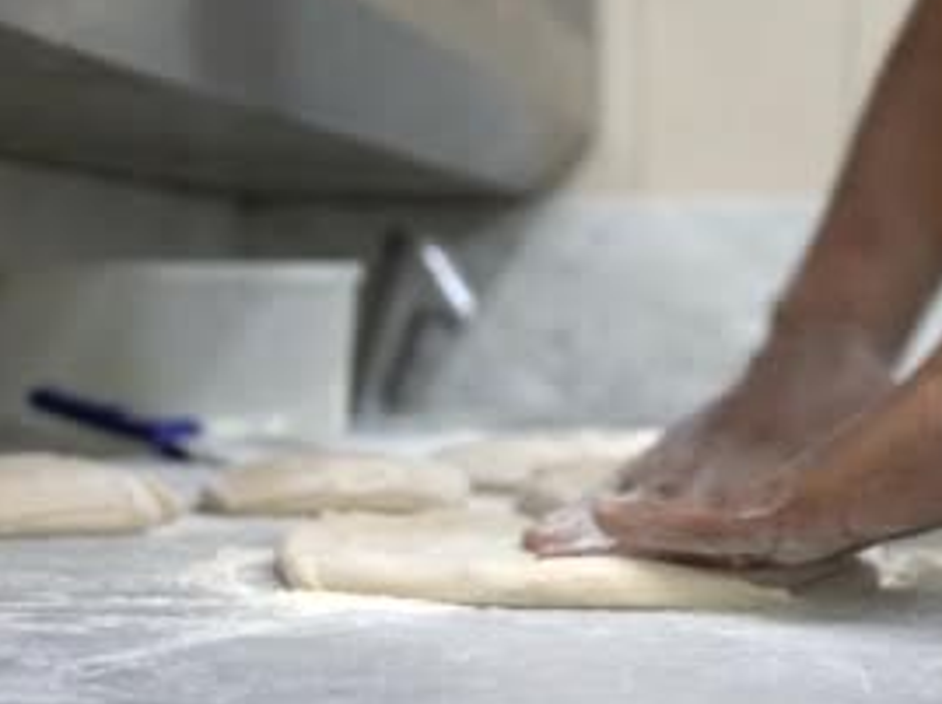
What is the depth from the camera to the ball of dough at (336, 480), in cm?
109.9
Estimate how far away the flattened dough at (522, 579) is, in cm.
76.9
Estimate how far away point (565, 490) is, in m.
1.10
